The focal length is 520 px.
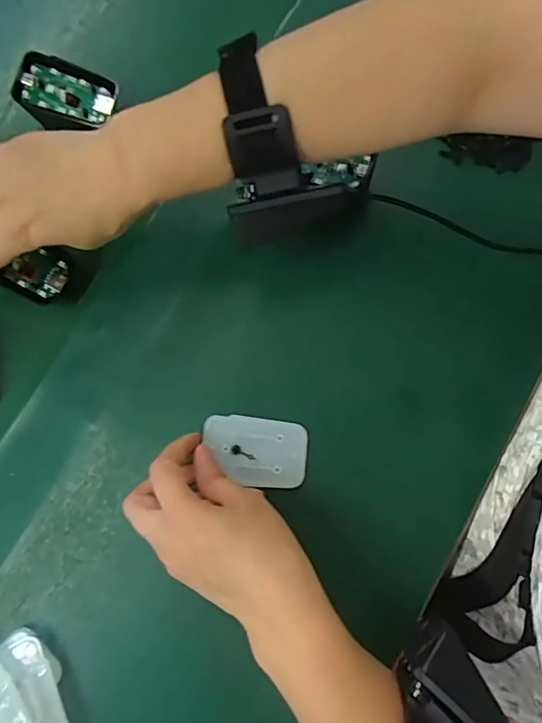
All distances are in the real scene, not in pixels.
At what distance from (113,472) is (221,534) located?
11.2cm

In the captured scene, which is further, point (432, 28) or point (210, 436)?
point (210, 436)

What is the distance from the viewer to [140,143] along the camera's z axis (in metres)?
0.271

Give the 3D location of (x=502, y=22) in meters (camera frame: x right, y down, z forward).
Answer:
(0.099, -0.145, 0.220)

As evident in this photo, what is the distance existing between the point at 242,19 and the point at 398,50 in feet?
3.992

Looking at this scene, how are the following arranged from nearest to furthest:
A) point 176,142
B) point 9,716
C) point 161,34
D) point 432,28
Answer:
point 432,28 < point 176,142 < point 9,716 < point 161,34

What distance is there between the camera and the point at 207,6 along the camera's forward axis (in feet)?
3.955

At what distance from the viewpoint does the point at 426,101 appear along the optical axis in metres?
0.253

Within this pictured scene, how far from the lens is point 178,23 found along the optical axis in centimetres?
124.6

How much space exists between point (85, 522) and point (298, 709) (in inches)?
6.84

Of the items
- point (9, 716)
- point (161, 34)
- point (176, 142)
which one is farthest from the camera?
point (161, 34)

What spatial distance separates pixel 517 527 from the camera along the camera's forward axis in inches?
12.97

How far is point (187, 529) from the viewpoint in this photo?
28.3 centimetres

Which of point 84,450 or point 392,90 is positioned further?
point 84,450

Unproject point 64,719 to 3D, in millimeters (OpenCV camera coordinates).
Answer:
(-125, 216, 320)

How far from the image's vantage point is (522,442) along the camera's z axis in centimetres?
34.4

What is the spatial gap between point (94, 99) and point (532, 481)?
408mm

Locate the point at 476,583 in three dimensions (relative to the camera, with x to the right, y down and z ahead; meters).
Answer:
(0.135, 0.146, 0.344)

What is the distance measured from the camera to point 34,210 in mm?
291

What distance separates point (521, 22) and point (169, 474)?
0.918ft

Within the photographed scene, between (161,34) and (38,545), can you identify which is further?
(161,34)

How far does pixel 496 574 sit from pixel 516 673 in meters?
0.087

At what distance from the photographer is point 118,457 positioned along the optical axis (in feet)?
1.170
